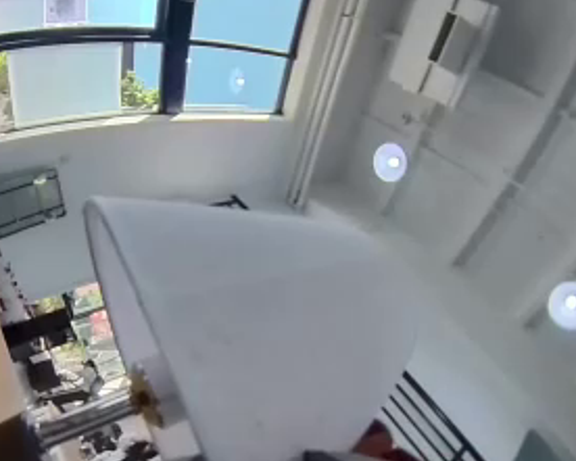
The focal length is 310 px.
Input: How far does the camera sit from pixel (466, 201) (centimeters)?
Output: Pixel (466, 201) sits about 439.2 centimeters away.
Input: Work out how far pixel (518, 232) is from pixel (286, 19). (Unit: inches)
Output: Estimated: 165.3 inches.
